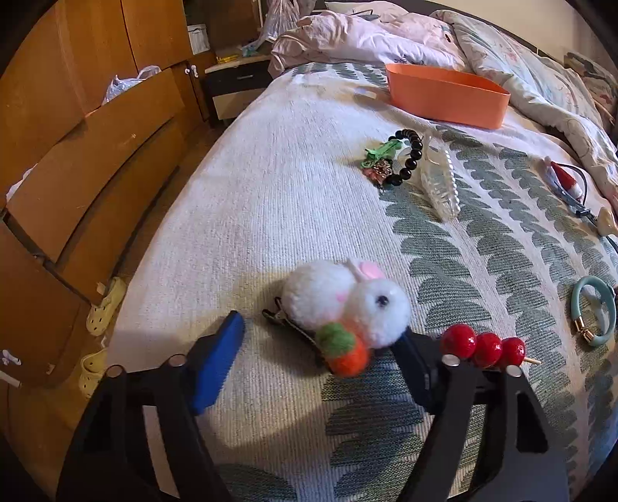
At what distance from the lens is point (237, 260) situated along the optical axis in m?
0.143

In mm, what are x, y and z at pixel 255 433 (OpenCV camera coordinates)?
(-24, 81, 82)

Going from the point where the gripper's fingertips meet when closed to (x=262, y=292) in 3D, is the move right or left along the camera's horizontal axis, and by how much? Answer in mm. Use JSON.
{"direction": "left", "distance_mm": 26}

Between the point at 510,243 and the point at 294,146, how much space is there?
0.215 metres

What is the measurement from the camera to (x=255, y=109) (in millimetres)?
347

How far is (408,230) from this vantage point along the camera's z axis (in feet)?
0.502

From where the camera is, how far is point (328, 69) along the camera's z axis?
483 millimetres

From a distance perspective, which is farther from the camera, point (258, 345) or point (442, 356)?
point (258, 345)

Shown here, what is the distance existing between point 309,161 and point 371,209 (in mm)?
76

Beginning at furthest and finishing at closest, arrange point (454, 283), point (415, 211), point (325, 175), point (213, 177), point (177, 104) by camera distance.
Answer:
point (177, 104) → point (213, 177) → point (325, 175) → point (415, 211) → point (454, 283)

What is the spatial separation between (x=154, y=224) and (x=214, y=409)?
968 mm

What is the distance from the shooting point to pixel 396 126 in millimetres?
258

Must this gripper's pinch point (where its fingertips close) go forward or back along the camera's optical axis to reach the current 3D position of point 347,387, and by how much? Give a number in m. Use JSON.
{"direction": "back", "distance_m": 0.035}

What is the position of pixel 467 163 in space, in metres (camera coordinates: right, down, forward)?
(0.177, -0.099, 0.213)

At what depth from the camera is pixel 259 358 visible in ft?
0.343

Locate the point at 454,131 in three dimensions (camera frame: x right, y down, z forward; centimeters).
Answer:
(17.7, -14.8, 22.8)

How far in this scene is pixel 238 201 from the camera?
0.590 ft

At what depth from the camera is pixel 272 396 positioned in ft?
0.306

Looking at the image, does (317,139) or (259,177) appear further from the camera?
(317,139)

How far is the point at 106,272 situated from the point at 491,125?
102.7cm

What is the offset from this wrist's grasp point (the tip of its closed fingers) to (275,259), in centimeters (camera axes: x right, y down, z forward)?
(-2.0, -3.0, 0.9)

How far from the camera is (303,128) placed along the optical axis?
0.814 ft

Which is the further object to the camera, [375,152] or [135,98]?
[135,98]

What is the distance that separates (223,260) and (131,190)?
787 millimetres

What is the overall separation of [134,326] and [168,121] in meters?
0.977

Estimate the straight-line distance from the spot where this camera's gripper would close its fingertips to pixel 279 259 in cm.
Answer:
3.6

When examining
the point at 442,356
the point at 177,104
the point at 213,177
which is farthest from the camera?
the point at 177,104
